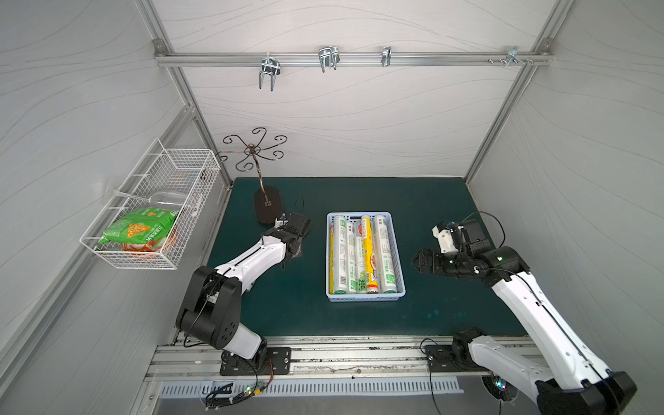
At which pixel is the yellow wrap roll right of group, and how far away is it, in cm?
(331, 228), 101.9 cm
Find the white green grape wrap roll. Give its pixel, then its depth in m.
(352, 229), 1.008 m
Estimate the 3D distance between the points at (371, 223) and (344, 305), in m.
0.325
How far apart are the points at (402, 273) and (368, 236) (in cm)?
17.7
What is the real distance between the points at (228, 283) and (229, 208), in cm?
74.2
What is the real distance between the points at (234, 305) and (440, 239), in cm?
53.2
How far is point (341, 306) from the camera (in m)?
0.856
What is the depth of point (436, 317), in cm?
83.6
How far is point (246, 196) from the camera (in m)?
1.154
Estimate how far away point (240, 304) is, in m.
0.462
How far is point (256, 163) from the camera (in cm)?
96.3
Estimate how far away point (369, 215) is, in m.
1.011
